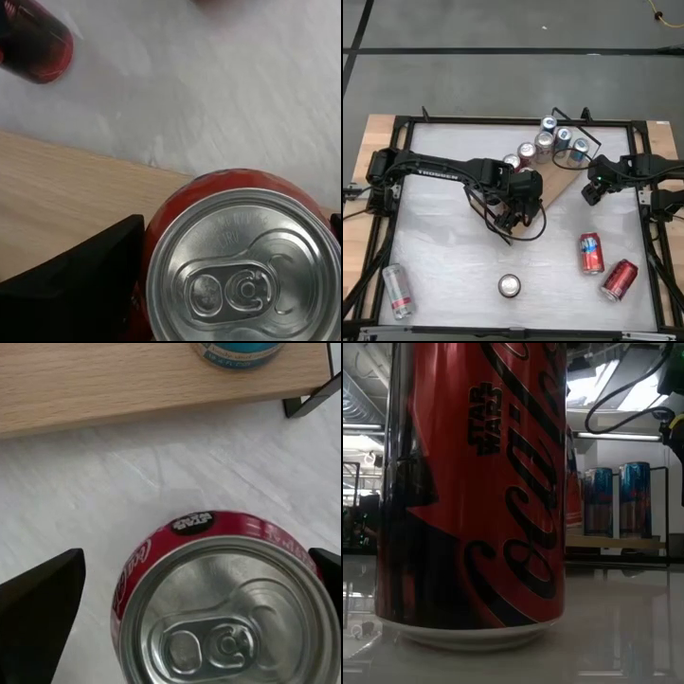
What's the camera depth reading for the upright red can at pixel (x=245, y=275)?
8.0 cm
